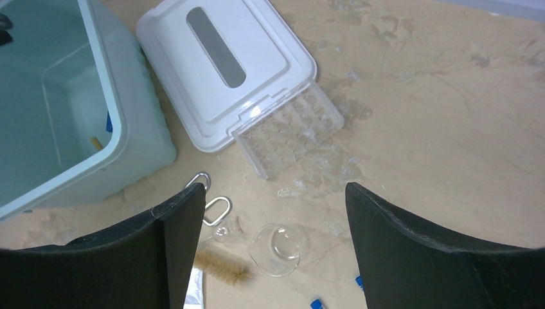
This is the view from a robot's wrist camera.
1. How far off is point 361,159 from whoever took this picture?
0.369 m
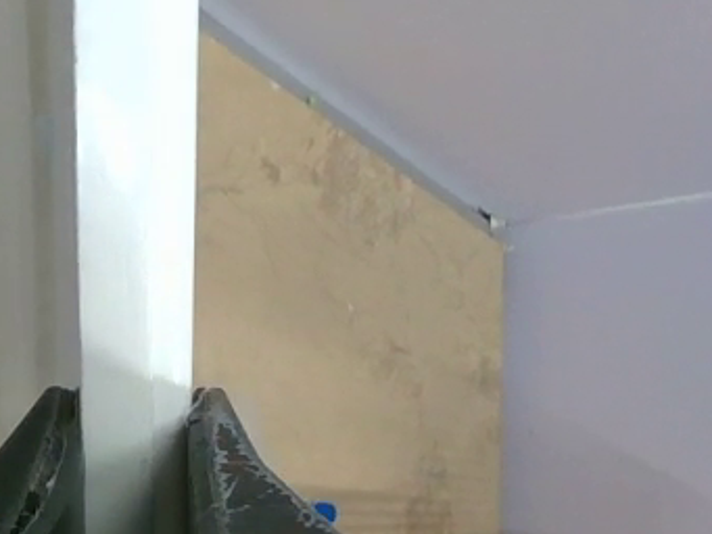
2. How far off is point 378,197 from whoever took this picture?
0.790 m
